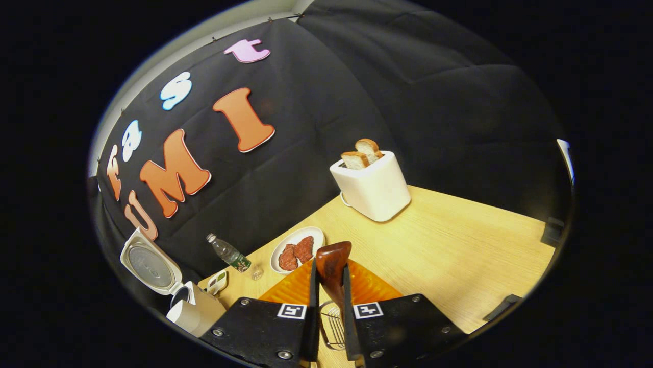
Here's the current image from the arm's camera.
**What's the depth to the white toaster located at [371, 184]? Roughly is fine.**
~33 centimeters

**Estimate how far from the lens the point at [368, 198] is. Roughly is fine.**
~35 centimeters

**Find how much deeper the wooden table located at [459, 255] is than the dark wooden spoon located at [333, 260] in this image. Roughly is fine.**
~8 centimeters

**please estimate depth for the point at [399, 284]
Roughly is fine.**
~21 centimeters

